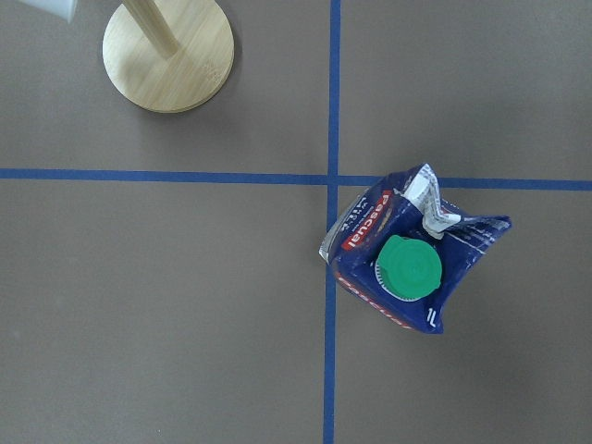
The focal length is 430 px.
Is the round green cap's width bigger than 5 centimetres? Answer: no
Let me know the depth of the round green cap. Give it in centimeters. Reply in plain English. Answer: The round green cap is at a depth of 21.9 centimetres.
